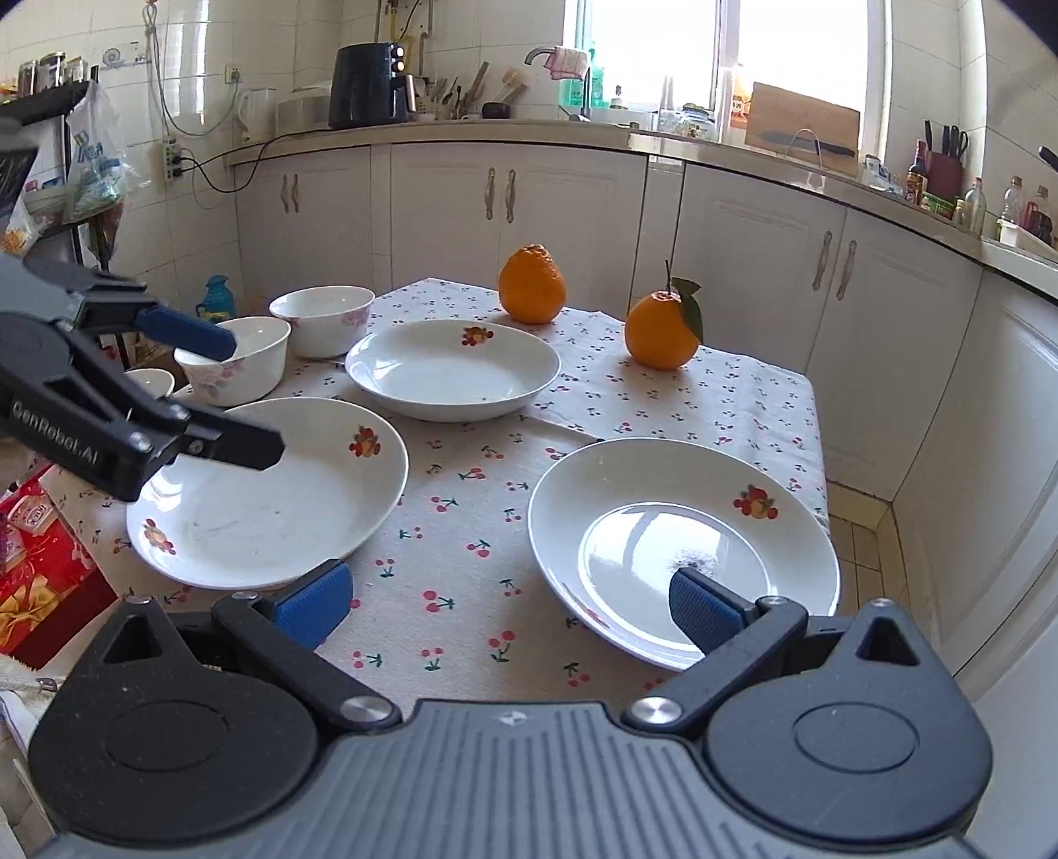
Would nudging the camera rightward bring the bowl at x=240, y=380 closer to the middle of the view?

No

Is the pixel column number of the bowl at x=240, y=380 lower than that of the image's centre column?

Yes

